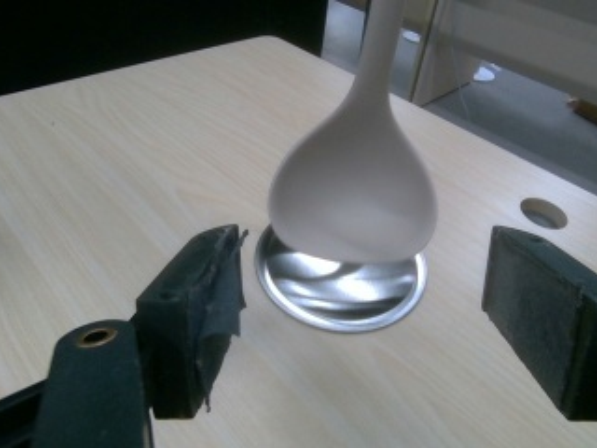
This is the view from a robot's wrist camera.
**Would you say the spot at (114,73) sits under 270 millimeters away from the camera?**
No

**What's the 3D distance the spot at (541,92) to the spot at (437,357)?**
2314 millimeters

**Which is further into the scene, the spot at (541,92) or the spot at (262,204)?**
The spot at (541,92)

